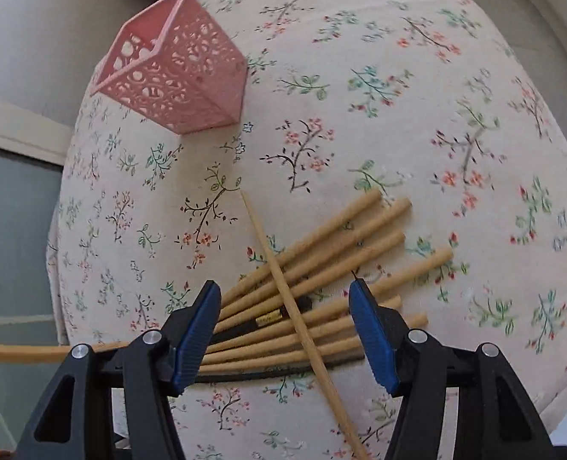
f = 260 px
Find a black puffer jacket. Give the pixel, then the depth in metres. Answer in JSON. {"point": null, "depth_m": null}
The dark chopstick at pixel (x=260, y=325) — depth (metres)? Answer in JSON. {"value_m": 0.184}
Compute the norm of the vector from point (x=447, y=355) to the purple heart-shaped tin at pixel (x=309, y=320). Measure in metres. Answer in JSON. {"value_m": null}
